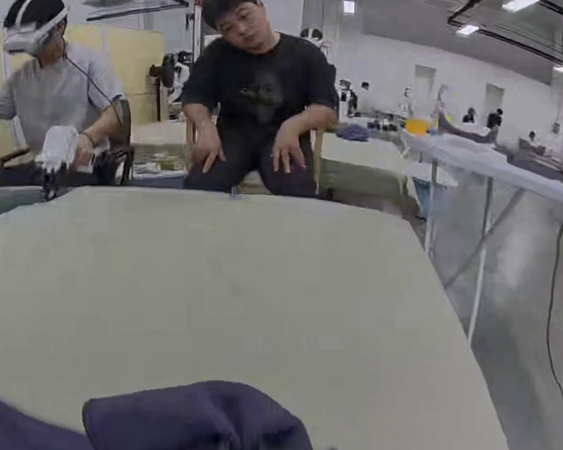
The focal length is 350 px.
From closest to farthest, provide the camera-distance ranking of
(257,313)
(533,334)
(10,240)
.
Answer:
(257,313) < (10,240) < (533,334)

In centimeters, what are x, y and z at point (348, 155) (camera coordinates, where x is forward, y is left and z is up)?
(182.0, -35.3, 37.7)

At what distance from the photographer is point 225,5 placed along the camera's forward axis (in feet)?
3.379

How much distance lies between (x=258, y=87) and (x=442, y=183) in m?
1.559

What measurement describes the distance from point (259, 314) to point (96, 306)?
0.244 meters

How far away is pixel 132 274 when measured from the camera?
545 millimetres

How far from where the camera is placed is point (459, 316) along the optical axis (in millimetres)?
1402

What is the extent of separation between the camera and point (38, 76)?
1.077 m

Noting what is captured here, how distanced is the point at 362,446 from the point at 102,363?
1.020 feet

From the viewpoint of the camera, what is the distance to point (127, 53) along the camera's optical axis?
2736 mm

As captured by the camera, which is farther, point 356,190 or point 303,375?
point 356,190

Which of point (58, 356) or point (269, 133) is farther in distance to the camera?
point (269, 133)

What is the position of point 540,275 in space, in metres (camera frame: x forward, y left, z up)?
(1.953, -1.787, -0.242)

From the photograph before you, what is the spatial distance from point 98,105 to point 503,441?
5.142ft

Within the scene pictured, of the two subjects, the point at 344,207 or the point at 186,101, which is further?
the point at 186,101

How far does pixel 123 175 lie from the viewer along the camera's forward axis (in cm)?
140.6

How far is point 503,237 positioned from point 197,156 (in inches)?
99.71

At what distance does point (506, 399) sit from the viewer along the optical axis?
94.1 centimetres

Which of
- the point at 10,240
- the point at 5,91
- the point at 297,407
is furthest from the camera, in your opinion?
the point at 5,91

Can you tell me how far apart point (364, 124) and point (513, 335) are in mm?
3002

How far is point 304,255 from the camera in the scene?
0.660m

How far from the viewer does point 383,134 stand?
3.677 m

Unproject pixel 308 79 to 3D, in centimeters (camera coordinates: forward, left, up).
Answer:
(126.9, -11.0, 56.1)
